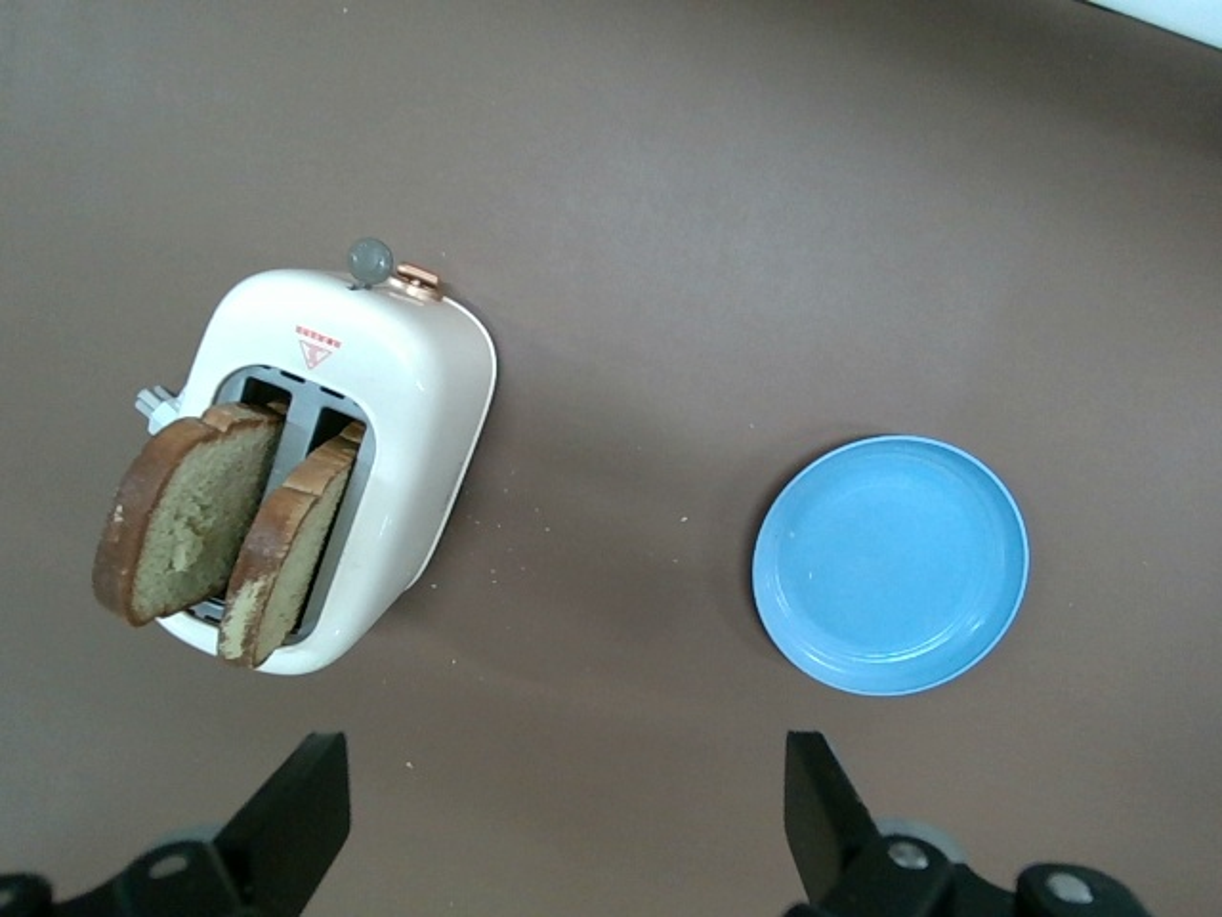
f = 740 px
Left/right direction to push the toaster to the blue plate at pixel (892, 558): right.
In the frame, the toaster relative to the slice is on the right.
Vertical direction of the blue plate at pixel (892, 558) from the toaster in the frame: down
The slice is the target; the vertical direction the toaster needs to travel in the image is down.
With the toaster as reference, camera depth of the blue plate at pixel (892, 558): farther.
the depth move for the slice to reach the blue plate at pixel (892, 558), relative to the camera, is farther
